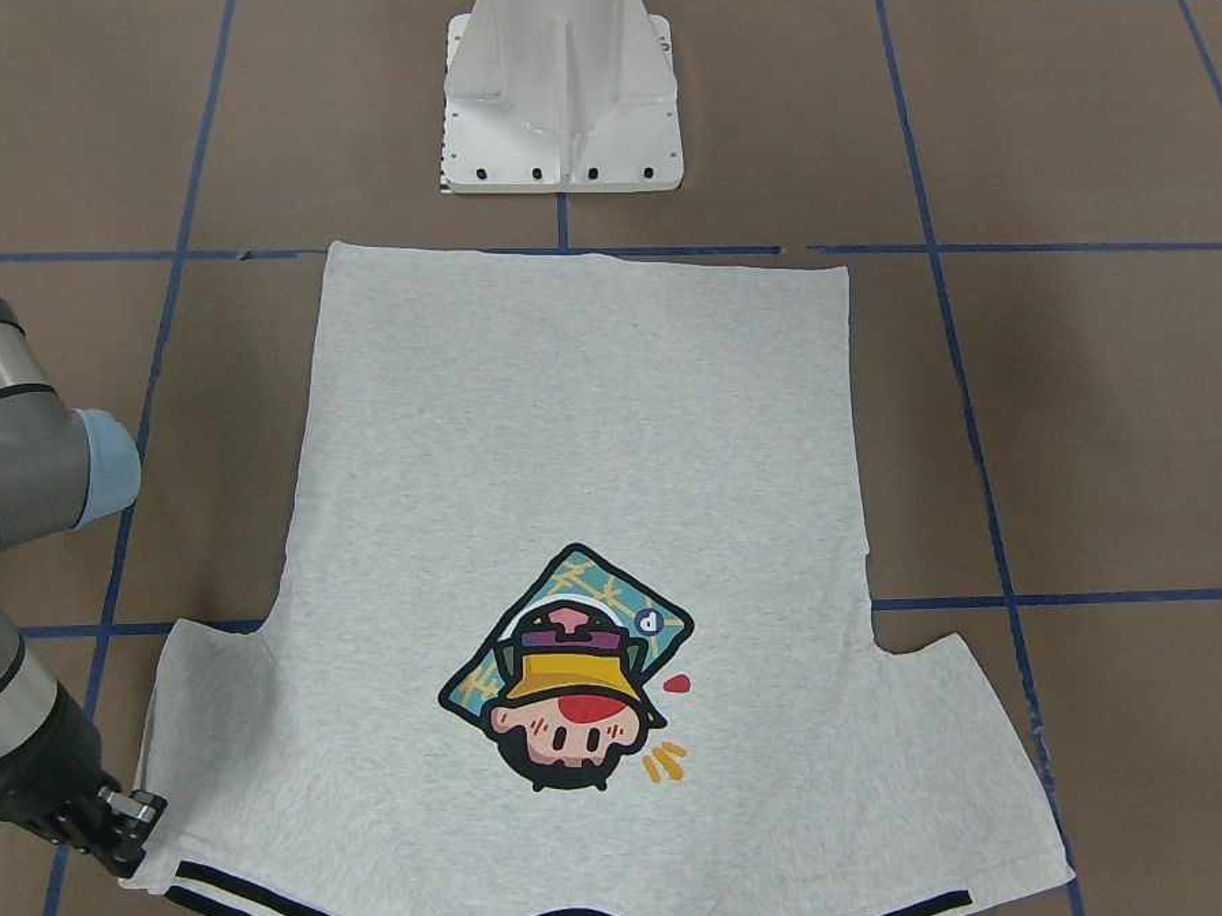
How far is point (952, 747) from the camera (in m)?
0.797
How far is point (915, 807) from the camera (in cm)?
77.6
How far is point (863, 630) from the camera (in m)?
0.835
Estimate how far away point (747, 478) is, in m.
0.895
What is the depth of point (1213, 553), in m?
0.886
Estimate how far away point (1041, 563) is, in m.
0.878
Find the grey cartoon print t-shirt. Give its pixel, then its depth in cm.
(568, 657), 81.5 cm
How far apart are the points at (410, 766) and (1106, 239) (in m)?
0.907
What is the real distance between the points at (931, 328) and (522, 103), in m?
0.503
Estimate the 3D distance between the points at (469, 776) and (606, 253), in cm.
55.0
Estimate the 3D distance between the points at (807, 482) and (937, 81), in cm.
57.3
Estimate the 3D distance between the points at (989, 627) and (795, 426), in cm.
25.7
